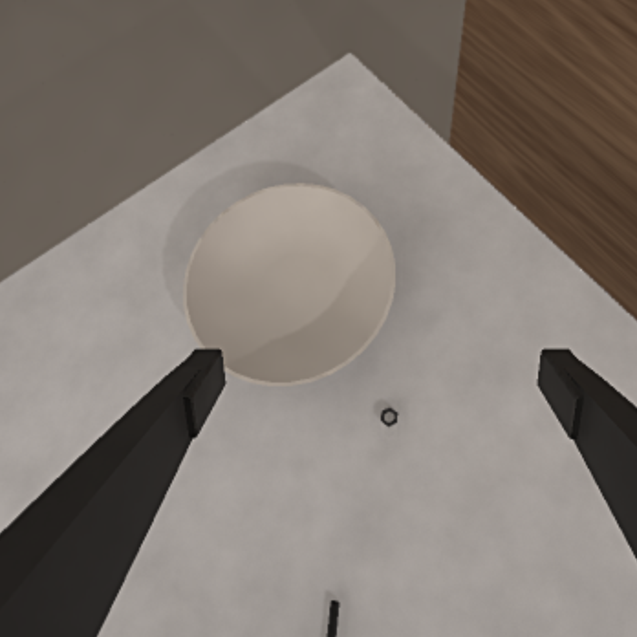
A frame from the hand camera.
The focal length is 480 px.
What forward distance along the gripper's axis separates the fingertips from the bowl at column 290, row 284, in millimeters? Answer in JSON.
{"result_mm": 268}
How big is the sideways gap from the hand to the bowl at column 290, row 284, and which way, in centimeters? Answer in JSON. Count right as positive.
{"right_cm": -7.7}
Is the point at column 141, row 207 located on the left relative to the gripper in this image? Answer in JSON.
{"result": true}
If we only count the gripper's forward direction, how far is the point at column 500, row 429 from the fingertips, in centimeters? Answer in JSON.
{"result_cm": 18.2}
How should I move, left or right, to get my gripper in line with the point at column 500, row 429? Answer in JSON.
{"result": "right"}
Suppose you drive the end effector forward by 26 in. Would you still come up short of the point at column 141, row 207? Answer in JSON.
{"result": false}
